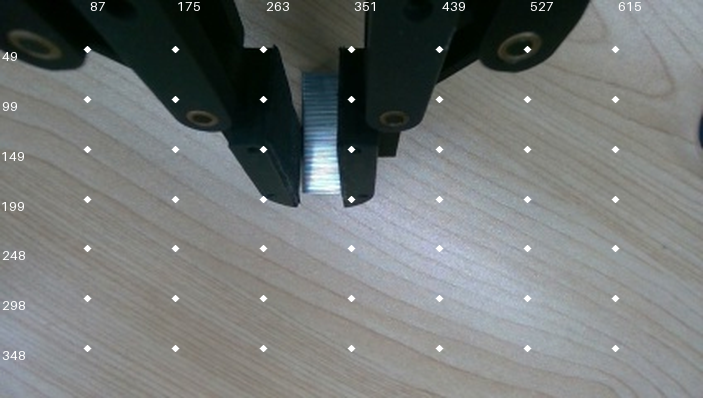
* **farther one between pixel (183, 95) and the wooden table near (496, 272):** the wooden table near (496, 272)
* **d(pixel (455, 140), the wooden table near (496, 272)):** 0.05 m
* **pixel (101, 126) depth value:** 0.11 m
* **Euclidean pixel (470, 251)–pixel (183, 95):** 0.10 m
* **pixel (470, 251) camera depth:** 0.12 m
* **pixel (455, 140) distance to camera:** 0.11 m
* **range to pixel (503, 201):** 0.12 m
